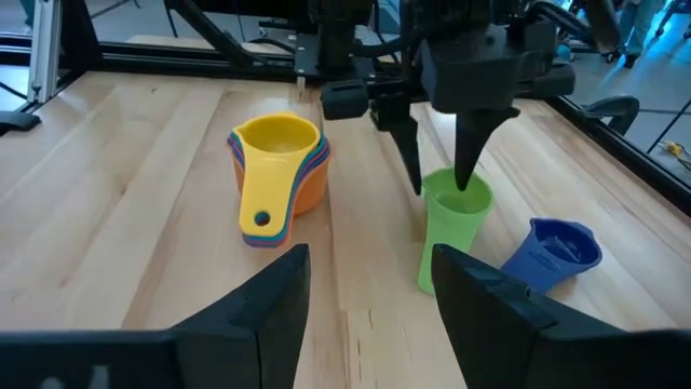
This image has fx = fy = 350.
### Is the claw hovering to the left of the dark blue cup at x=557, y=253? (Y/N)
Y

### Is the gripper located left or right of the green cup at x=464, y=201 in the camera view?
Left

